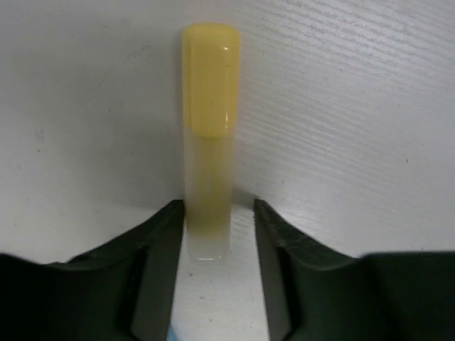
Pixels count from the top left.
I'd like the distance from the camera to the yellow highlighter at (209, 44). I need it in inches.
Approximately 4.3 in.
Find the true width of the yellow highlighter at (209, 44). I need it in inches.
Approximately 0.9 in.
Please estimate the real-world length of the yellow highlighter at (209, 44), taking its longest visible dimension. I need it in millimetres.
Approximately 120 mm.
